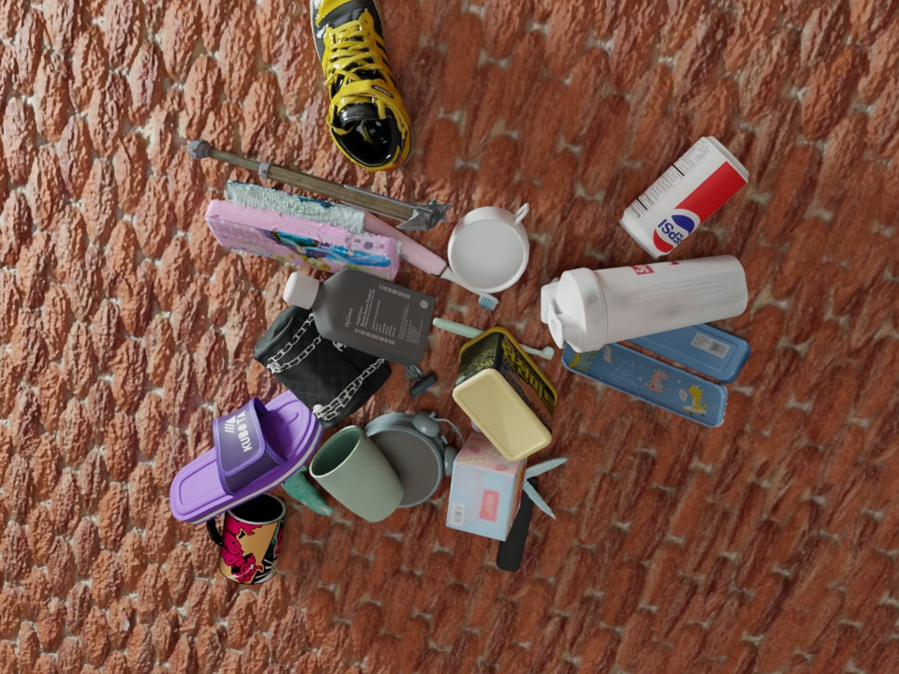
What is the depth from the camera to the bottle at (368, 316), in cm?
101.0
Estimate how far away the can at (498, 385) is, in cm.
103.9
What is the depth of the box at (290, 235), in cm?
103.1
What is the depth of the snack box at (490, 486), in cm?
107.4
